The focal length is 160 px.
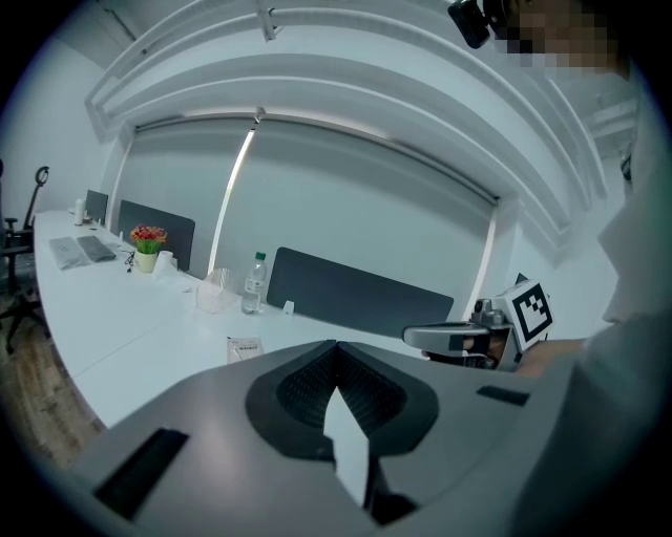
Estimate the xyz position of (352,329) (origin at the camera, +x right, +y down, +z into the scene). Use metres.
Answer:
(0.067, 0.265, 0.622)

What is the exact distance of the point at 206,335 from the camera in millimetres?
327

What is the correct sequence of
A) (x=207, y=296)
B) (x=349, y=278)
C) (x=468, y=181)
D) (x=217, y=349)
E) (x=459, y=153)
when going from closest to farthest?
(x=217, y=349)
(x=207, y=296)
(x=349, y=278)
(x=459, y=153)
(x=468, y=181)

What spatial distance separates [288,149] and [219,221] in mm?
600

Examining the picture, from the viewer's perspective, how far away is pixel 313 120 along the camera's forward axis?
2.459 ft

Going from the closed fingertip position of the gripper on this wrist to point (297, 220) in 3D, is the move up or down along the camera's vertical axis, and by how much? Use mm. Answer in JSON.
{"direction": "up", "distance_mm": 299}

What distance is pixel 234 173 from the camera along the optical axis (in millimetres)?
800

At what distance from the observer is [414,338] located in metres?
0.182

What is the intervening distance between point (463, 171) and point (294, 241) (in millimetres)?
1184

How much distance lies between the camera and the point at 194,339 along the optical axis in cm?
29.5

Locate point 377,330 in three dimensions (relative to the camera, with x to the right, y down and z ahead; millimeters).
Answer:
(175, 277, 630)

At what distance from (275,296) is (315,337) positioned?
22.0 centimetres

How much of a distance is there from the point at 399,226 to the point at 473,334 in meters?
0.805

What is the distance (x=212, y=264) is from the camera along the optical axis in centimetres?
85.9

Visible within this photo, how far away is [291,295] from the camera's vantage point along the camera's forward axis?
588mm

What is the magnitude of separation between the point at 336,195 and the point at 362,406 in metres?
0.892

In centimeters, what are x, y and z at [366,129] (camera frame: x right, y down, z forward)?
(18.6, -81.4, 77.1)

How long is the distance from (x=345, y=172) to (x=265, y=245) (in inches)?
24.31

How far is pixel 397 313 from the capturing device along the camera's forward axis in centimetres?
61.9

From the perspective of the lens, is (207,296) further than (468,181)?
No

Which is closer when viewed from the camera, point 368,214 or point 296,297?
point 296,297

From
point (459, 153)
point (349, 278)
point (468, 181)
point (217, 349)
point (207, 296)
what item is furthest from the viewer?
point (468, 181)

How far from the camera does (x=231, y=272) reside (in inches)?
21.33

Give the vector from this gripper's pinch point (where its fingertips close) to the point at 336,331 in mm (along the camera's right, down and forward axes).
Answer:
(-6, 201, 467)

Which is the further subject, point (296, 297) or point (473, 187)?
point (473, 187)

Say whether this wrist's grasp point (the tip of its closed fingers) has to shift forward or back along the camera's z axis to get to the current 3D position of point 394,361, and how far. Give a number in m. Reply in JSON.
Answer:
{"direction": "back", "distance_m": 0.042}

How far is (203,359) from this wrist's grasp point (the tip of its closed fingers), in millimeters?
367
